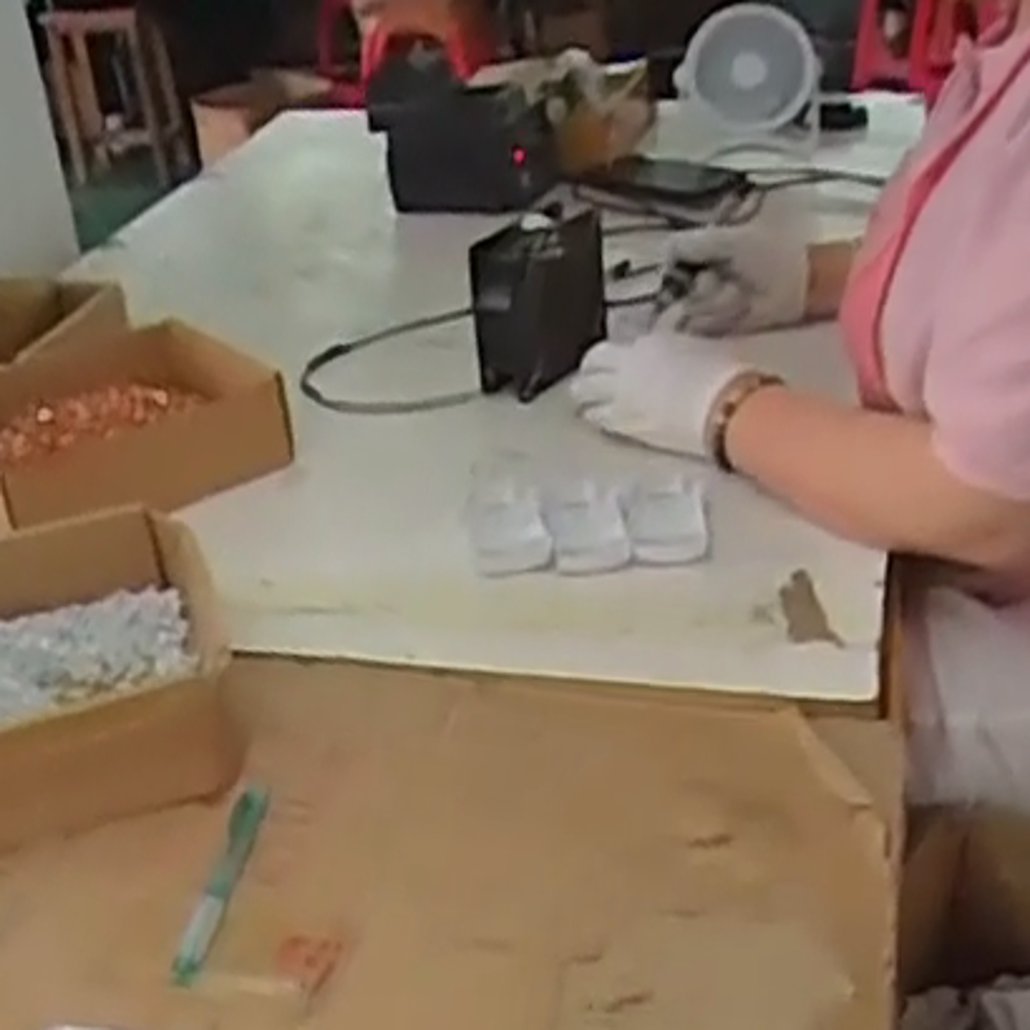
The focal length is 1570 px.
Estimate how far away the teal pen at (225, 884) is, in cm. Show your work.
Opposite edges: (258, 786), (179, 985)
Real size parallel to the image plane ~ 10.0 cm
Size in the image = sqrt((258 - 179)**2 + (985 - 786)**2) = 214 px
Depth = focal length * real size / size in the image = 1570 * 10.0 / 214 = 73.4 cm
